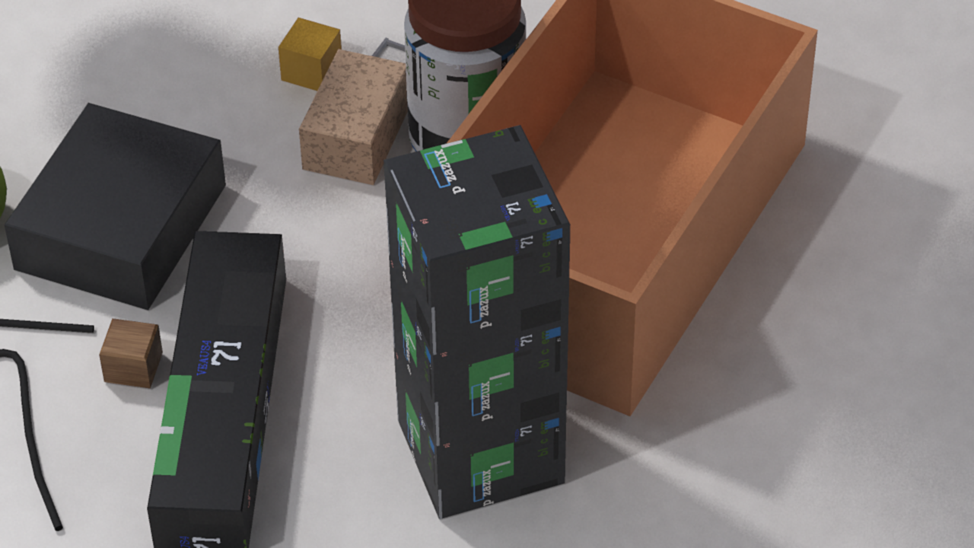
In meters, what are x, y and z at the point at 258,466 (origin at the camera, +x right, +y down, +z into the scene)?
(-0.114, 0.096, 1.356)

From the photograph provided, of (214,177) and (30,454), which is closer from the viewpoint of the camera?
(30,454)

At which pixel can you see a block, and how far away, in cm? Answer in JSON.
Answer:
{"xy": [131, 353], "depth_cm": 138.3}

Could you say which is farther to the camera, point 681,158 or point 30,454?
point 681,158

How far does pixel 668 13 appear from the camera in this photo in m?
1.484

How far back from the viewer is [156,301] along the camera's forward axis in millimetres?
1438

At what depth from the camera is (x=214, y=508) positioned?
4.270ft

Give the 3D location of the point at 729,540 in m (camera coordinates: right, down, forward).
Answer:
(0.119, 0.131, 1.333)

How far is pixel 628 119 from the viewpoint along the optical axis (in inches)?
59.87

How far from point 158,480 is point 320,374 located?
0.126 m

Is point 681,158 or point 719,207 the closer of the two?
point 719,207

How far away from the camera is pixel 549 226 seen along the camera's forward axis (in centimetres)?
121.0

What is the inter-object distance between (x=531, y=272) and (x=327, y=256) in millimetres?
255

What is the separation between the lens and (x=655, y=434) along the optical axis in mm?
1377

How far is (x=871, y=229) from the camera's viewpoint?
1.468m

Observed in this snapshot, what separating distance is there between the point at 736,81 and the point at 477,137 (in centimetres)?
28.9

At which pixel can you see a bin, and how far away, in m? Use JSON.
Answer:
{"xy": [645, 156], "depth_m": 1.502}

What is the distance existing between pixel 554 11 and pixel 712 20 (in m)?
0.088

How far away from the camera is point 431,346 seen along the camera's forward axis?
1.243 metres
